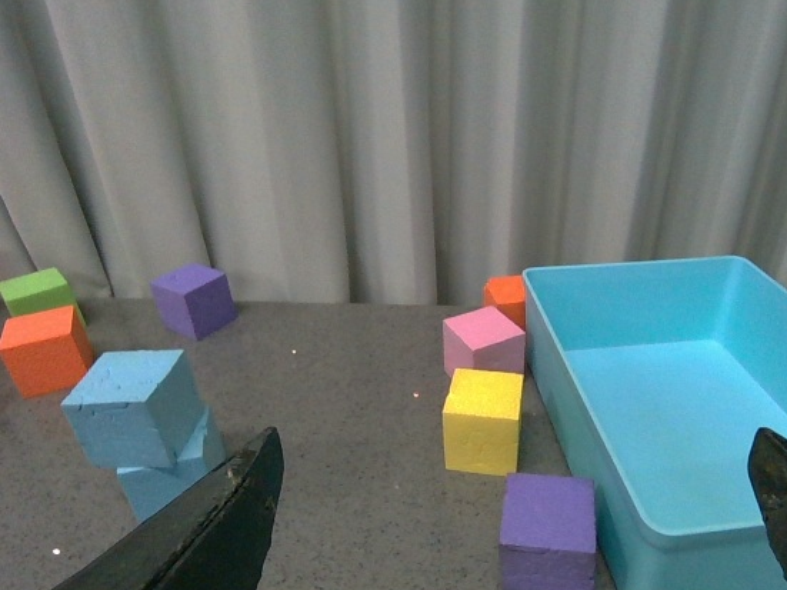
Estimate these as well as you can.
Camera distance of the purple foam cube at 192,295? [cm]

61.8 cm

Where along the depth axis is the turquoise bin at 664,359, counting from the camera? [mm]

599 mm

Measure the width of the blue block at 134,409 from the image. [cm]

9.0 cm

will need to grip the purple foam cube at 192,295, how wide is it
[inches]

3.3 in

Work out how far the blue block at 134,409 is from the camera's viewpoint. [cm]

36.1 cm

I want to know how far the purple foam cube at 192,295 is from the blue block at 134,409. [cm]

28.2 cm

